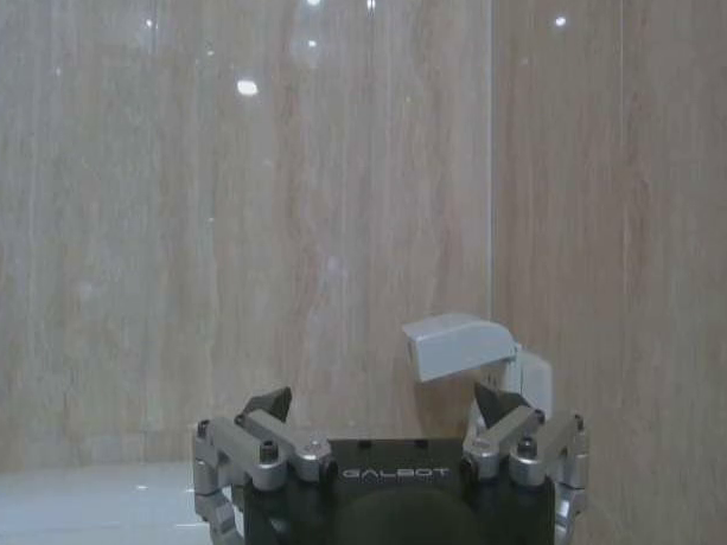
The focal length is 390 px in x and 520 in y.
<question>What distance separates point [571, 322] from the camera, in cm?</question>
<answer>40.5 cm</answer>
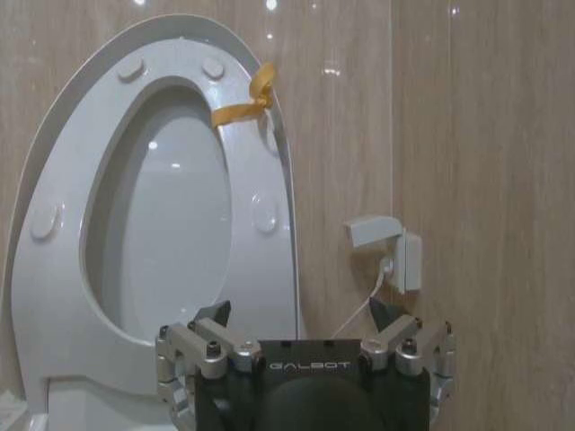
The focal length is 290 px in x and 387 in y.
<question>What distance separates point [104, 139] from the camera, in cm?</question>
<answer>42.7 cm</answer>
